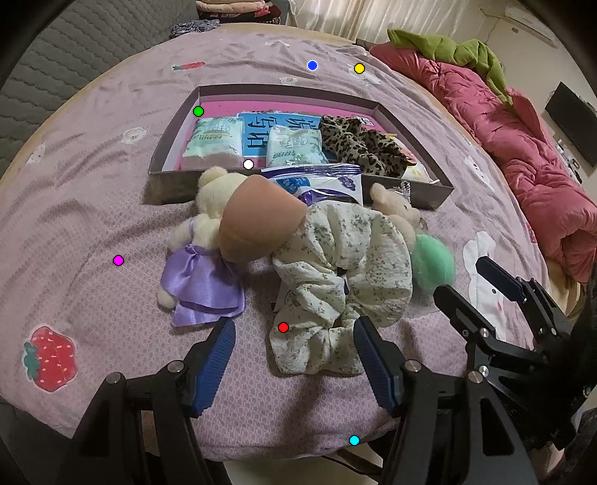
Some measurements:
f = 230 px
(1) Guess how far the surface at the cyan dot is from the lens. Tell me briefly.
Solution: Looks like 12.8 cm.
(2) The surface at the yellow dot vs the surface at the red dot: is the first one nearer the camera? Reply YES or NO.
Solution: NO.
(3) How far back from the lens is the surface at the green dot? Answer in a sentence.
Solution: The camera is 25.1 cm from the surface at the green dot.
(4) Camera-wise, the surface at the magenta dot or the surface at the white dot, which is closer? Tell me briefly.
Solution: The surface at the magenta dot, it seems.
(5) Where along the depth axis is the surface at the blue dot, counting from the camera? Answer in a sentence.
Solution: It's 40.7 cm away.
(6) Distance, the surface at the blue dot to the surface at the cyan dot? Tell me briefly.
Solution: About 67.1 cm.
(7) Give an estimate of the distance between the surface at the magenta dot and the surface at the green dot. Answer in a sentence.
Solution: It's about 23.9 cm.
